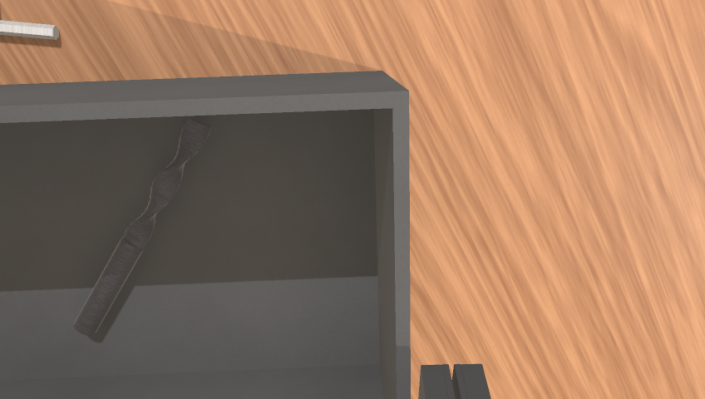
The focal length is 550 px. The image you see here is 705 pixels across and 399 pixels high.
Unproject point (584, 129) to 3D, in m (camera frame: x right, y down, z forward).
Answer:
(0.075, -0.023, 0.176)

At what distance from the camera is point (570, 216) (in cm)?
18.5

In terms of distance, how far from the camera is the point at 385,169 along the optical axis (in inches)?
5.16

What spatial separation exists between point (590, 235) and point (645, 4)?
0.075 meters

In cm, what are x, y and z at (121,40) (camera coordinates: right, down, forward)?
(-7.0, -4.8, 16.5)

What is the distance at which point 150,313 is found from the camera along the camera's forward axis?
0.188m

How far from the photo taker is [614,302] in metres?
0.194

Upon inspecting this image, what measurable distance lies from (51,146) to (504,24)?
0.145 meters

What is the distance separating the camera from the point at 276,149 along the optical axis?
0.173 metres

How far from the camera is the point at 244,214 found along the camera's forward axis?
17.9 cm

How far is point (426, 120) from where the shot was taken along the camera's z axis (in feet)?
0.572

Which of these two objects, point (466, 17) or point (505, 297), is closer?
point (466, 17)

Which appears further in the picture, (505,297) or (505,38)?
(505,297)

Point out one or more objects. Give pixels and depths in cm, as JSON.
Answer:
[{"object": "bin", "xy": [223, 247], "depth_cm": 18.2}]

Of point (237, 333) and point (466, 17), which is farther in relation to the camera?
point (237, 333)

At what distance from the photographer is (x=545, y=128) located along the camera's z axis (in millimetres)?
176

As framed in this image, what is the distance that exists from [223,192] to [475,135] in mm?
83

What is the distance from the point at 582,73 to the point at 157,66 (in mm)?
132
